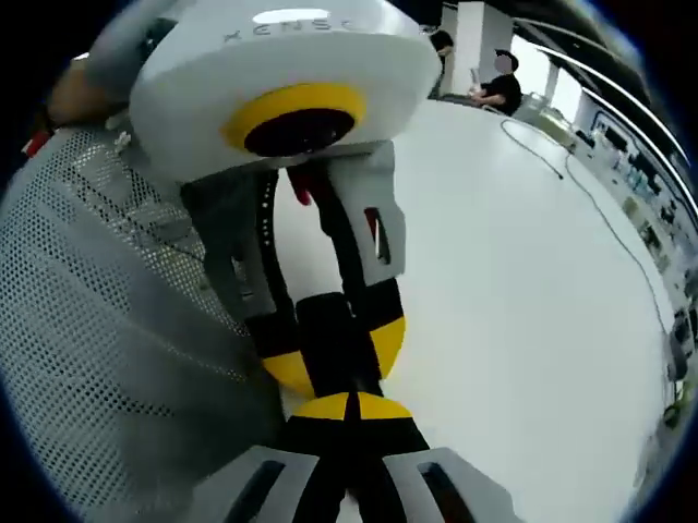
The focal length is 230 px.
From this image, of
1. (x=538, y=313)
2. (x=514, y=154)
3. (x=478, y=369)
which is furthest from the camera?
(x=514, y=154)

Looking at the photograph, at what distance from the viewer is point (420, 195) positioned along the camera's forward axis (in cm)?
25.1

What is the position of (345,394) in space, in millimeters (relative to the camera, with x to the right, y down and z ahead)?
(-2, 56, 103)

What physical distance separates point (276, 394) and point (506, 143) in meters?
0.664

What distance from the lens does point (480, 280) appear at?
18.8 cm

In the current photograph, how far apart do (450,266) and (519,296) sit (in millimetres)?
79

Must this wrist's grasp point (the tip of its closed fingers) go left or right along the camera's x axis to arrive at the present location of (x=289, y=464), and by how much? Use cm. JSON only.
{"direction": "left", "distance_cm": 2.8}

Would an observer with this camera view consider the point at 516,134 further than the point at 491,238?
Yes

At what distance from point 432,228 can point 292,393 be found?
198mm

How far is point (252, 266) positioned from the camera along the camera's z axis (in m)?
0.094

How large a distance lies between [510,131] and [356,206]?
776mm

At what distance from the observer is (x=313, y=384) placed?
13.0 cm

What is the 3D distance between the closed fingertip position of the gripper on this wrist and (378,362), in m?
0.012

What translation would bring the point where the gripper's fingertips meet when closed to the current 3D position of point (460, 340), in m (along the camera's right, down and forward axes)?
(0.075, -0.009, 0.032)

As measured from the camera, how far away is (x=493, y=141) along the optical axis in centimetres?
39.0

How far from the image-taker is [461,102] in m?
1.358

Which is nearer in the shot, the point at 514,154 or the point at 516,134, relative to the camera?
the point at 514,154

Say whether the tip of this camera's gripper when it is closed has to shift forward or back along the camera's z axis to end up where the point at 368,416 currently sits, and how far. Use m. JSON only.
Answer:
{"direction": "back", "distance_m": 0.045}

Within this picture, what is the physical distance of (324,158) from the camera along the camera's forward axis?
0.269 ft

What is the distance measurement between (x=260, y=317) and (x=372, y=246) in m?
0.064

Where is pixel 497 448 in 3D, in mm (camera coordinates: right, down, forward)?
(111, 126, 111)

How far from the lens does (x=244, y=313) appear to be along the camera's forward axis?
4.02 inches

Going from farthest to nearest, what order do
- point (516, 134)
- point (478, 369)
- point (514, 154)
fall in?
point (516, 134) > point (514, 154) > point (478, 369)

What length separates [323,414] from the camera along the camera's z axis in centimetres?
8.4

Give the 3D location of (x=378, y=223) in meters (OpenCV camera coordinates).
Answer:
(0.014, -0.026, 0.104)

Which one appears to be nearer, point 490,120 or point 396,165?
point 396,165

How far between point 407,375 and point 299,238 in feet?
0.504
